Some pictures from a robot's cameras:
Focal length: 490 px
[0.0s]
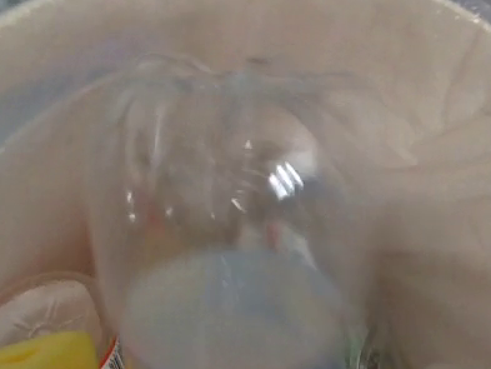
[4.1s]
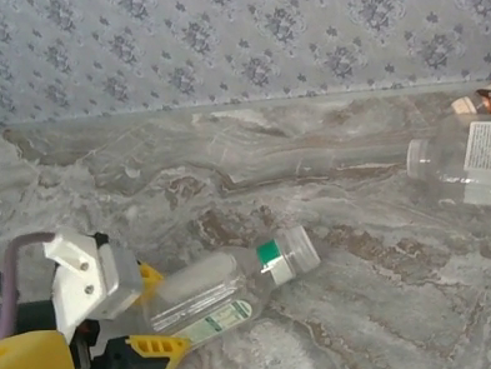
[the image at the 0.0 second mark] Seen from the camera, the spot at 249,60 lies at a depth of 204 millimetres.
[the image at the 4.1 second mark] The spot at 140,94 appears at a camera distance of 744 millimetres.
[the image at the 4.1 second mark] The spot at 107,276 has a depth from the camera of 353 millimetres.
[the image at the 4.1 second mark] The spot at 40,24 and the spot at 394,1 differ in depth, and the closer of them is the spot at 394,1.
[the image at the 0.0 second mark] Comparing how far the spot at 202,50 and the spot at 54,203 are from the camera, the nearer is the spot at 202,50.
